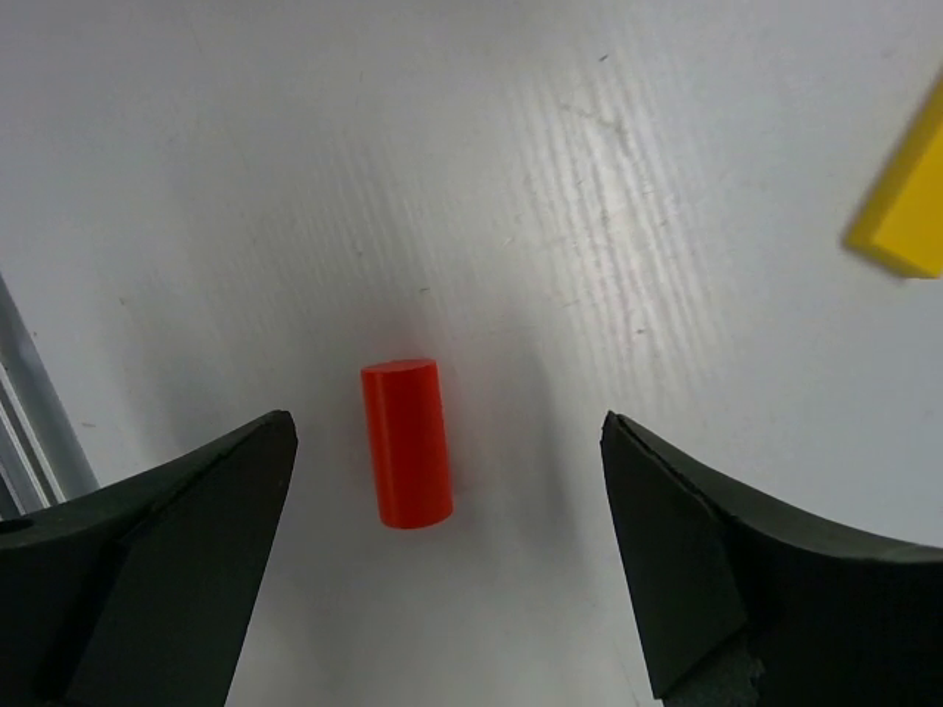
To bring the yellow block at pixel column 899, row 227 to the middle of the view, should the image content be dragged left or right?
Left
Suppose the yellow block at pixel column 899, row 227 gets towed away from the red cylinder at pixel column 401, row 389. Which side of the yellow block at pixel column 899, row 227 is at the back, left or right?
Left
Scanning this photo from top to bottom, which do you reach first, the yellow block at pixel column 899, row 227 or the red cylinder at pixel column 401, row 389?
The yellow block
